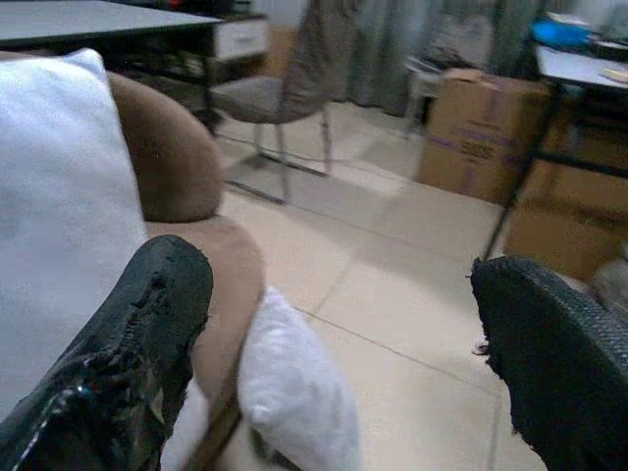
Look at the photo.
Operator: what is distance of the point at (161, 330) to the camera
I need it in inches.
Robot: It's 2.8 inches away.
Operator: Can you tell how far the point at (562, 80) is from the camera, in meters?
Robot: About 1.004 meters.
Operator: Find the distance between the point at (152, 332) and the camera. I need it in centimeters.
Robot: Depth: 6.9 centimeters.
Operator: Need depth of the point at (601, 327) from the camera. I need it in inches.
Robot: Roughly 2.6 inches.
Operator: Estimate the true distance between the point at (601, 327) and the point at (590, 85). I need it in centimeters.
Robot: Best guess: 116.9 centimeters.
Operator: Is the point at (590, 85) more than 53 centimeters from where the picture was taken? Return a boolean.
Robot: True
